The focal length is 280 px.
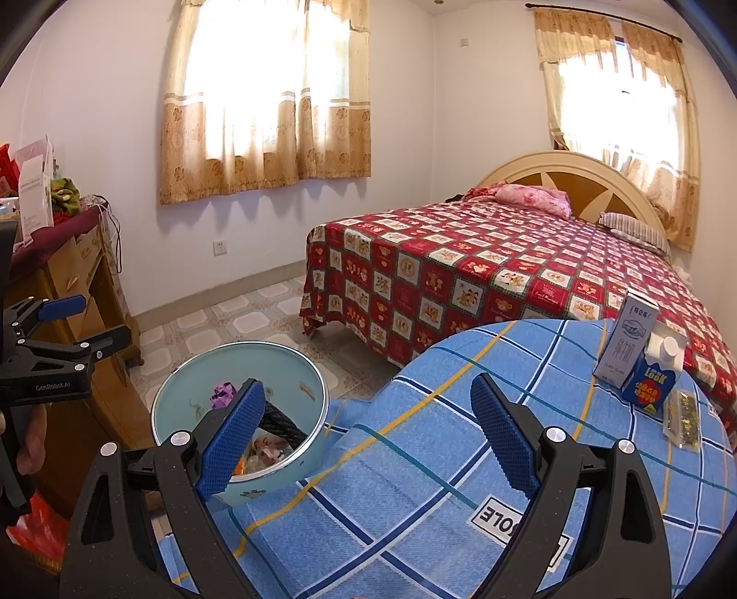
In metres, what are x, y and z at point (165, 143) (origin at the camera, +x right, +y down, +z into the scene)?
(-1.046, -0.834, 1.042)

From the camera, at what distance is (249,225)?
1693mm

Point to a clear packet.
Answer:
[684, 417]

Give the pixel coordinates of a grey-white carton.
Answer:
[624,341]

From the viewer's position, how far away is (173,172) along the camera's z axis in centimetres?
114.3

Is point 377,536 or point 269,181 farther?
point 269,181

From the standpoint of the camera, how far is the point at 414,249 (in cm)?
79.4

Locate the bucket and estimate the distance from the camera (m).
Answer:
(184, 396), 0.323 m

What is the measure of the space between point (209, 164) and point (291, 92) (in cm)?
68.5

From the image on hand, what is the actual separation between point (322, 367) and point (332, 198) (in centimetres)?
137.6

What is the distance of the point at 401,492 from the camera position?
185 mm

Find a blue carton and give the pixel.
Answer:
(654,373)

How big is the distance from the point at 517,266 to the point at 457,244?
0.698ft

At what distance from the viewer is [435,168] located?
8.979ft

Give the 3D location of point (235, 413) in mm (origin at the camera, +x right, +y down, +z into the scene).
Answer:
(-44, 37, 84)

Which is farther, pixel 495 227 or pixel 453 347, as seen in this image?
pixel 495 227

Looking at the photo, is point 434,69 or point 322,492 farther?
point 434,69

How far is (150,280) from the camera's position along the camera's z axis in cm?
133.3

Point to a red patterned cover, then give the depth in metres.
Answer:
(507,286), 0.609 metres

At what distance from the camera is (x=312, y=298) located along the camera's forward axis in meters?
1.234

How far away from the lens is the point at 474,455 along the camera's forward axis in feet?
0.713

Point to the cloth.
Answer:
(438, 415)

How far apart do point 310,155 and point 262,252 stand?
0.721 meters
